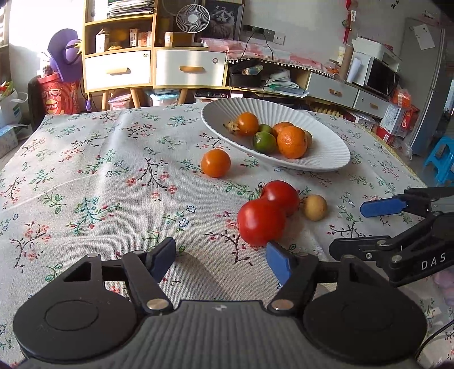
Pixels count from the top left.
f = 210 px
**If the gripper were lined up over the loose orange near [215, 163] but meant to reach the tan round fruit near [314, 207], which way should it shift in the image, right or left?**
Right.

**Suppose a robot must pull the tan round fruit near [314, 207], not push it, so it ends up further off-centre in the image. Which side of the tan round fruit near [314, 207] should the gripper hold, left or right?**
Right.

